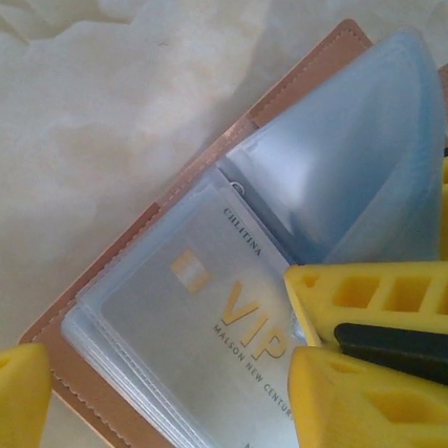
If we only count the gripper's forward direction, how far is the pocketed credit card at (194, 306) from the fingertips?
approx. 0.9 inches
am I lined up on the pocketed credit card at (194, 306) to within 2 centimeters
yep
